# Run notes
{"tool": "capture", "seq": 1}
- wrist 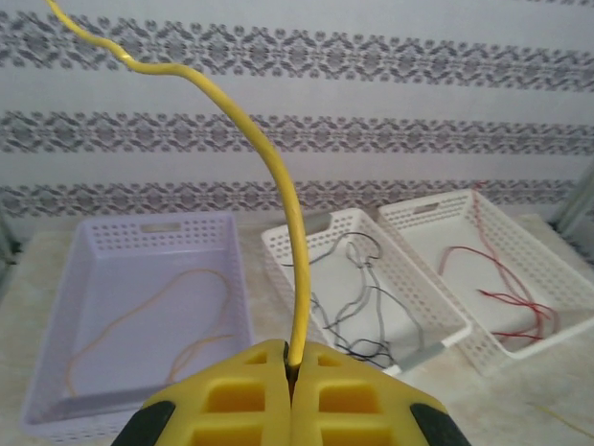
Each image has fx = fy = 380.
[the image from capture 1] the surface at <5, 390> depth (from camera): 47.4 cm
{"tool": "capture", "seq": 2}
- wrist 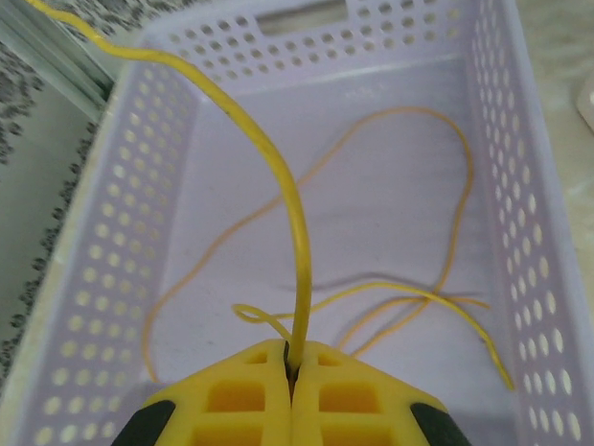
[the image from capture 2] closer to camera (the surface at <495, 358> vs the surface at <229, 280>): the surface at <495, 358>
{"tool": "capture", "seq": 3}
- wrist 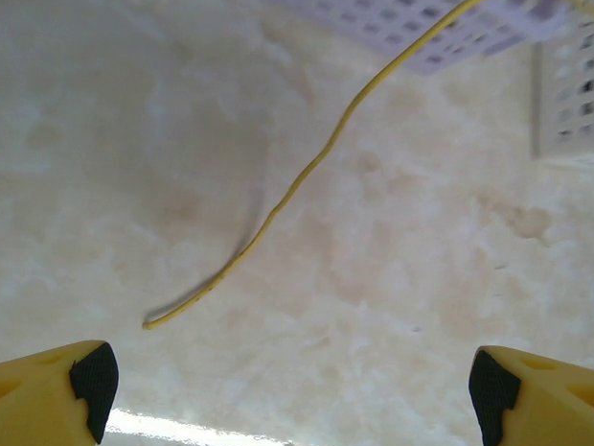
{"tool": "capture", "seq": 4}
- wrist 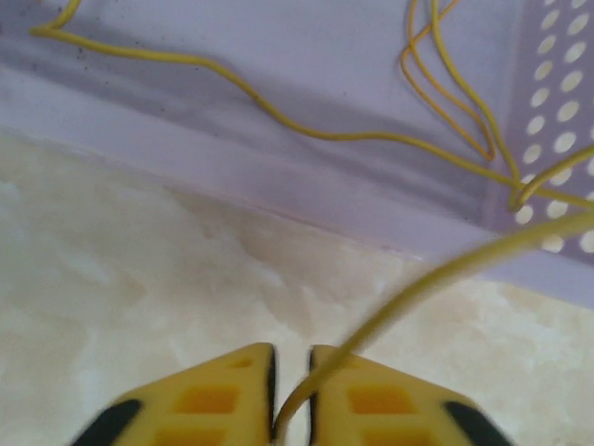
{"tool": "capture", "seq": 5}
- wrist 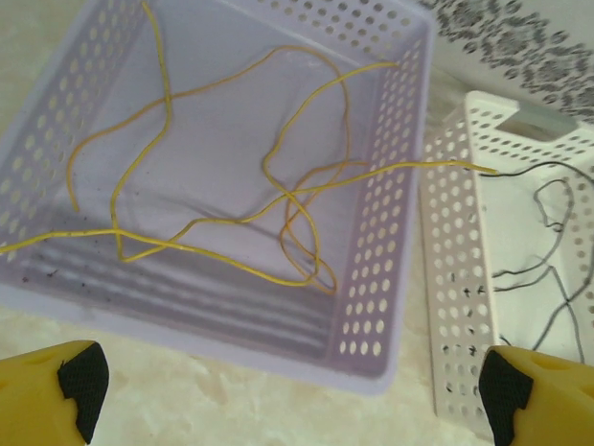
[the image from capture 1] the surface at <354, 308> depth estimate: 63.8 cm
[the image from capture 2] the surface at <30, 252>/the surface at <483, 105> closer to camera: the surface at <483, 105>
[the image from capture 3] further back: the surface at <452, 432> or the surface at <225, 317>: the surface at <452, 432>
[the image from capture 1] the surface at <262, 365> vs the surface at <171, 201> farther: the surface at <171, 201>
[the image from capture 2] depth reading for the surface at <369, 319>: 23.1 cm
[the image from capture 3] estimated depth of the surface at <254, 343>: 20.4 cm
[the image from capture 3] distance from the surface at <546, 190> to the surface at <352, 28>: 19.9 cm
